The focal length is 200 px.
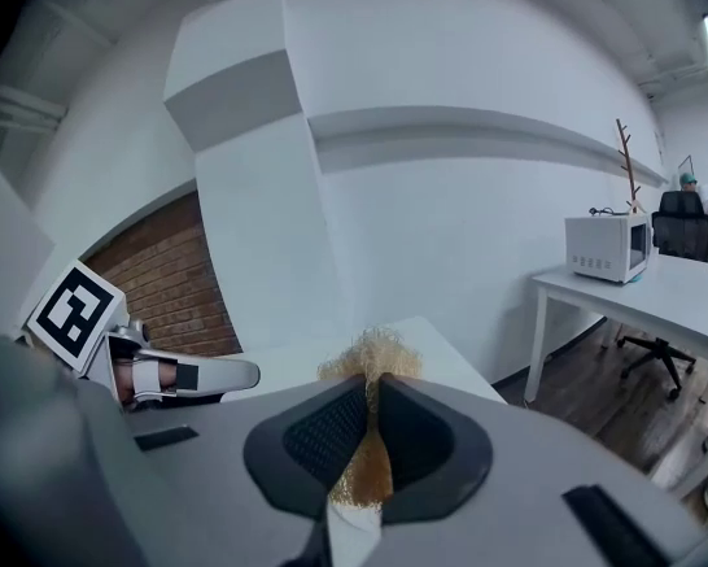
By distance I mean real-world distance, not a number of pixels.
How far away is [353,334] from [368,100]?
0.77m

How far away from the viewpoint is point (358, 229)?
739mm

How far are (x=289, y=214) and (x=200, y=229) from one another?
1.685 ft

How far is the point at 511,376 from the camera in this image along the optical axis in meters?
0.94

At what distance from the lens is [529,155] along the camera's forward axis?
2.192 feet

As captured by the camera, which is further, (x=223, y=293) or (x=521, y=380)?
(x=521, y=380)

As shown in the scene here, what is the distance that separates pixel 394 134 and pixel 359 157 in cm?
17.9

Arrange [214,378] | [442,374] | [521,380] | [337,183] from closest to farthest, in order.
[214,378], [442,374], [337,183], [521,380]

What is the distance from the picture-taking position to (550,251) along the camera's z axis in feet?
2.55

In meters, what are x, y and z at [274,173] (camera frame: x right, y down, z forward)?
(-0.246, -0.329, 0.530)

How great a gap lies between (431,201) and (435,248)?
0.19 metres

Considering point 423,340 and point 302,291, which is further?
point 302,291

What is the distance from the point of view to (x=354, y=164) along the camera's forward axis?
0.69 metres

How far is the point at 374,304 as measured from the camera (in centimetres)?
80.4

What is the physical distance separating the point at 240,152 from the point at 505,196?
1.09 meters

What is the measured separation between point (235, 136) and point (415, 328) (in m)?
0.82

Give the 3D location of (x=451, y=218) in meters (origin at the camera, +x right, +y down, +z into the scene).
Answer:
(0.407, -0.273, 0.737)

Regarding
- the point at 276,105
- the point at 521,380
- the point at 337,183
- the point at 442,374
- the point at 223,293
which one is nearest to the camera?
the point at 442,374

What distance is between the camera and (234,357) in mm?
604

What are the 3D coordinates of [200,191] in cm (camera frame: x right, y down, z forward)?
(-51.8, -30.0, 53.6)

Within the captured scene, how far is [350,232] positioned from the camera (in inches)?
29.18

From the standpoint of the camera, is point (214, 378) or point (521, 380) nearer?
point (214, 378)

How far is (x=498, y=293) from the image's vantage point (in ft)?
2.67
